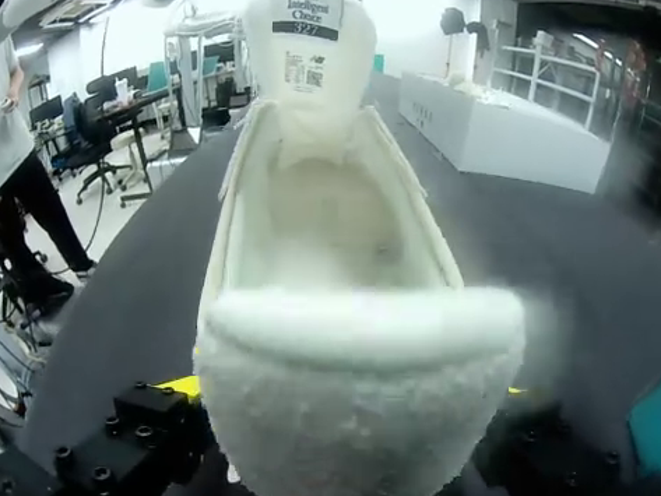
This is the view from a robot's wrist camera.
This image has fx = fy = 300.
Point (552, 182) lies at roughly 35 centimetres from the camera.
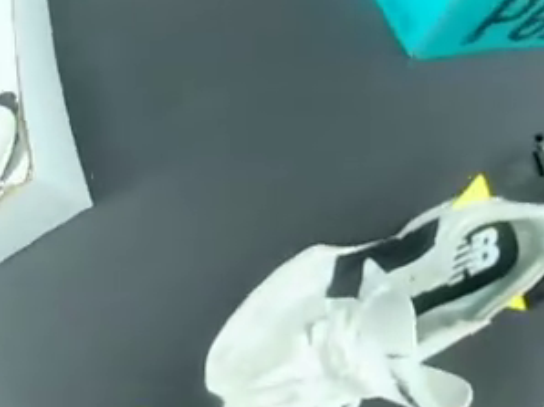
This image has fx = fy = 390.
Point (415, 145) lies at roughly 34 centimetres from the camera.
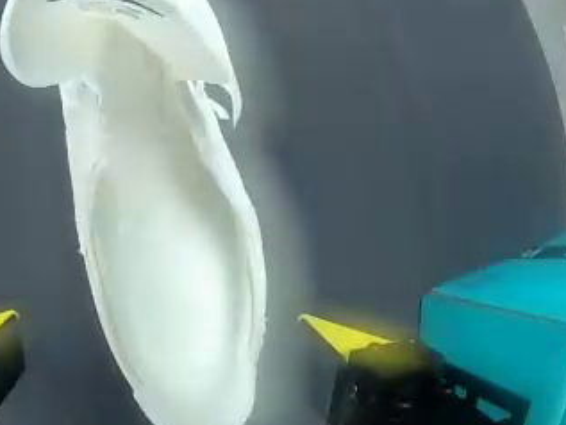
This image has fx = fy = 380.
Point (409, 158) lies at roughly 29 centimetres from the camera.
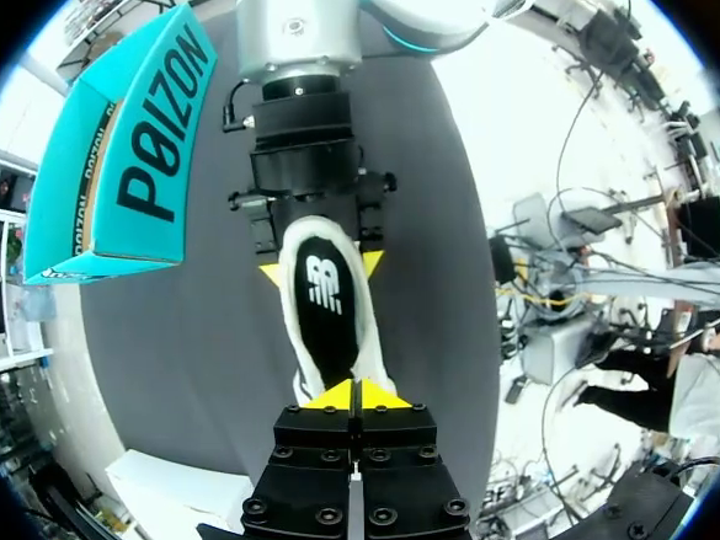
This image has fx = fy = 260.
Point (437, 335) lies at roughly 30 centimetres from the camera.
